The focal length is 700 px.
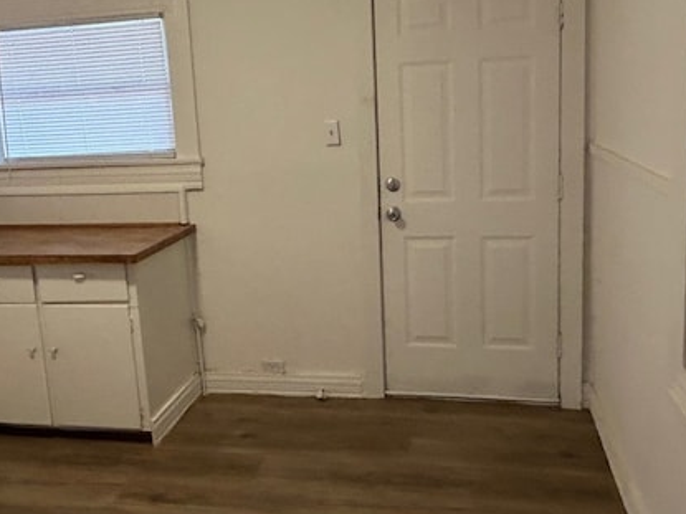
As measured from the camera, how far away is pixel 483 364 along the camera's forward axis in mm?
3369

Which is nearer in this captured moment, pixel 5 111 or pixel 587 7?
pixel 587 7

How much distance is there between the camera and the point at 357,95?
3.14 metres

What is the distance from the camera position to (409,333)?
340 cm

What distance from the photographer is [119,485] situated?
278 cm

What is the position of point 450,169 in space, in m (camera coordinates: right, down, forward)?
(0.49, -0.40, 3.16)

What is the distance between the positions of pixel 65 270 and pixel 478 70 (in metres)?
1.99

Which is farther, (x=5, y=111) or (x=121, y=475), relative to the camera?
(x=5, y=111)

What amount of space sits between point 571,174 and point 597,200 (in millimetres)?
191

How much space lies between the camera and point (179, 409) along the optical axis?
3.33m

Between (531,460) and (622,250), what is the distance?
93 cm

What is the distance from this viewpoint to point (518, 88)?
303cm

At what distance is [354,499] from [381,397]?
860 mm

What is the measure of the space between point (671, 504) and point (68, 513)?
2021mm

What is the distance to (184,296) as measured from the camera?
3402 mm

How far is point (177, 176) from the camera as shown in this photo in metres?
3.39

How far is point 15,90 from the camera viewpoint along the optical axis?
11.4 feet

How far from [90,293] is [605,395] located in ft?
7.17

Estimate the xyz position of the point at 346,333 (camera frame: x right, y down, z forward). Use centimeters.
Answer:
(1, 37, 345)

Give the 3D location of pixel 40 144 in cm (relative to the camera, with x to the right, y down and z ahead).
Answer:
(-157, -58, 352)
